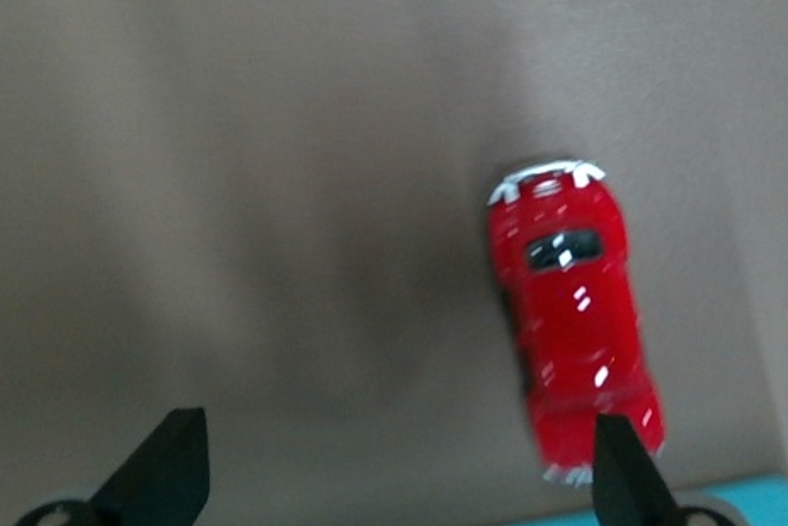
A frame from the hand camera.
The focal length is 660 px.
Question: What do the fingertips have to move, sideways, up/down and forward/back, to reach the toy at pixel (557, 230)? [millimetres]
Answer: 45 to the right, then 41 up, then 49 forward

